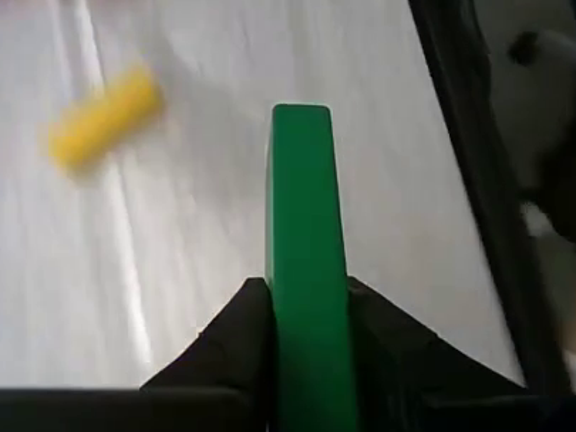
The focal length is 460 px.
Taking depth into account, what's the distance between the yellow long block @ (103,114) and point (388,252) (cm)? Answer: It's about 18.7 centimetres.
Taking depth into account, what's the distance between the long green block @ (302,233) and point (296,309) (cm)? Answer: It's about 1.6 centimetres.
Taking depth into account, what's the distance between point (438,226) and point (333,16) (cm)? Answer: It's about 14.3 centimetres.
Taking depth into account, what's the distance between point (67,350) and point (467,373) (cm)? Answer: It's about 25.9 centimetres.
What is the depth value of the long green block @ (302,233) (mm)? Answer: It's about 92 millimetres away.
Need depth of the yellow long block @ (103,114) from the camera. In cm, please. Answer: The camera is 27.1 centimetres from the yellow long block @ (103,114).
